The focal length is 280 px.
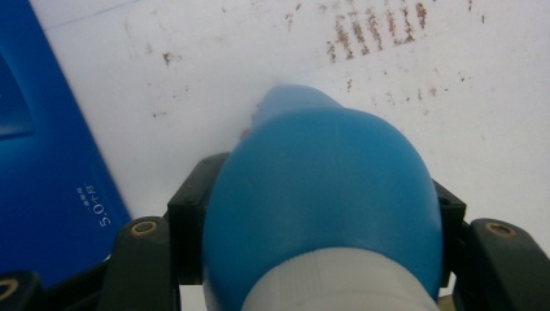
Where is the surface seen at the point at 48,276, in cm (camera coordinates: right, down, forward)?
(-12.6, 6.7, 15.6)

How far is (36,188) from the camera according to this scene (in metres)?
0.16

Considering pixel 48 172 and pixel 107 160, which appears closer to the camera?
pixel 48 172

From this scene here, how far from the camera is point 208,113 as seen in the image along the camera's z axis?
21.6cm

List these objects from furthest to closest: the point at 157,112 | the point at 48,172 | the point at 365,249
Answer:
the point at 157,112
the point at 48,172
the point at 365,249

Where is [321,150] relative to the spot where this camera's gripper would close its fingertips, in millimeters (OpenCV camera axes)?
(2, -9, -44)

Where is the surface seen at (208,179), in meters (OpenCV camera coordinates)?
(-0.021, 0.008, 0.090)

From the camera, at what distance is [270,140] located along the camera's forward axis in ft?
0.24

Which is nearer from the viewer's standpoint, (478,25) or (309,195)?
(309,195)

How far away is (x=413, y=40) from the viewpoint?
0.20 metres

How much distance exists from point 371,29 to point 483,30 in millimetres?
81

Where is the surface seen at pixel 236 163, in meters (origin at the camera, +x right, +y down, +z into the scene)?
(-0.010, 0.002, 0.074)

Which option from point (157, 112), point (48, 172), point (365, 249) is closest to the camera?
point (365, 249)

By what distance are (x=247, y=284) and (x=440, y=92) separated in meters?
0.21

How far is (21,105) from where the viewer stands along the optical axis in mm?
164

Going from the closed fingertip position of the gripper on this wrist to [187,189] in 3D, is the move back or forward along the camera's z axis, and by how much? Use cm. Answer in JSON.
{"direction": "back", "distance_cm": 3.1}

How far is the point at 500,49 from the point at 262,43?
17.4 centimetres

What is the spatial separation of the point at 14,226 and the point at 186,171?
0.11m

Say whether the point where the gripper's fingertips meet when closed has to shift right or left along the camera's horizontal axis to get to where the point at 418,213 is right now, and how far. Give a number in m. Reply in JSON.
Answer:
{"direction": "right", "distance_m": 0.026}

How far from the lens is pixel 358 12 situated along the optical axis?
0.20 metres

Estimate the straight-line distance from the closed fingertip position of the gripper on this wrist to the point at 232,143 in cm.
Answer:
11.8

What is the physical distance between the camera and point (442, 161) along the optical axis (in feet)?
0.74

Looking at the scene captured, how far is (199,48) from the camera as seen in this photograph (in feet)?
0.67

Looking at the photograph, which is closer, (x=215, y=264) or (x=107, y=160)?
(x=215, y=264)

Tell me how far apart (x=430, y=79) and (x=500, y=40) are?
0.06 metres

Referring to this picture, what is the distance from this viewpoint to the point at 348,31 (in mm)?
202

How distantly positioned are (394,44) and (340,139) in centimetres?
16.9
